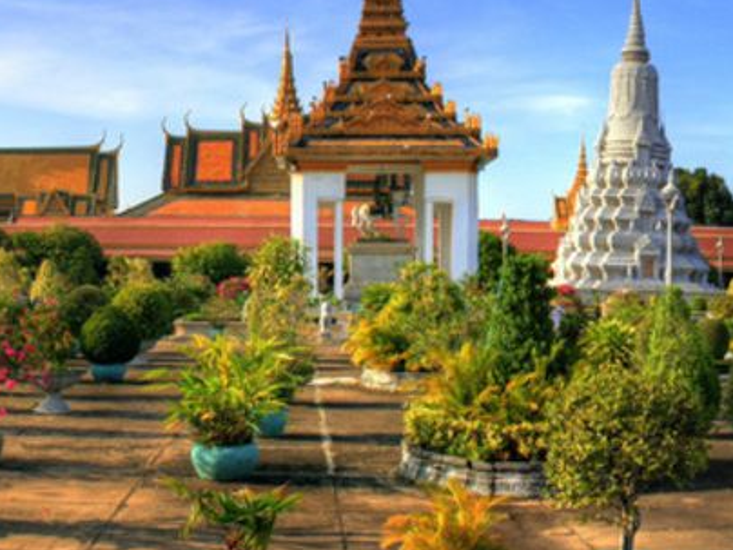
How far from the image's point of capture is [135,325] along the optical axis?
20.0 meters

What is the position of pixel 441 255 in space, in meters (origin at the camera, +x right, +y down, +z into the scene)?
(1.96, -0.55, 36.06)

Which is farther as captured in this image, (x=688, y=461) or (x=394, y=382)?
(x=394, y=382)

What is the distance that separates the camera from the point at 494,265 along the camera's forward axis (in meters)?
31.5

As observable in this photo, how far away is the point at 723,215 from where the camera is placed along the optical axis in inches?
2631

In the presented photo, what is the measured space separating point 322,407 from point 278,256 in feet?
38.1

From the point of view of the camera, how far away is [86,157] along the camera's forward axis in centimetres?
5876

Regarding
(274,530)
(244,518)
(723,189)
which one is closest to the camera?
(244,518)

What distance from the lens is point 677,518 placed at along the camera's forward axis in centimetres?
1053

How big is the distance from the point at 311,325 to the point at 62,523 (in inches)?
728

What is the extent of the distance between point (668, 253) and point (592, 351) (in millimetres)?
26419

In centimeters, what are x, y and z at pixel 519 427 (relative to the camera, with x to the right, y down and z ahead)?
(125, 126, 1139)

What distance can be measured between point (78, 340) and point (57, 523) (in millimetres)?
10659

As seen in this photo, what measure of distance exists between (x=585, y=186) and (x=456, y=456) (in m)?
34.1

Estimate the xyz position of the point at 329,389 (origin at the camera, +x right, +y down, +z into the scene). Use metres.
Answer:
(-0.57, 1.65, 19.43)

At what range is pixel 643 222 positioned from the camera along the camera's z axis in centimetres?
4160

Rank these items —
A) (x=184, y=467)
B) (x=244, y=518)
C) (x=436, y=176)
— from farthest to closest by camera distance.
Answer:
(x=436, y=176), (x=184, y=467), (x=244, y=518)

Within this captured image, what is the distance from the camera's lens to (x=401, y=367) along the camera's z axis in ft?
67.0

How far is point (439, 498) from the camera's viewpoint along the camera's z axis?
7.91 metres

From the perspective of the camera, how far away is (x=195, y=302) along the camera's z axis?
103 ft

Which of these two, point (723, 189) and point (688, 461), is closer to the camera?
point (688, 461)

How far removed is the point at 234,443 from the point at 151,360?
12844 millimetres

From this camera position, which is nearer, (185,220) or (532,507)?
(532,507)
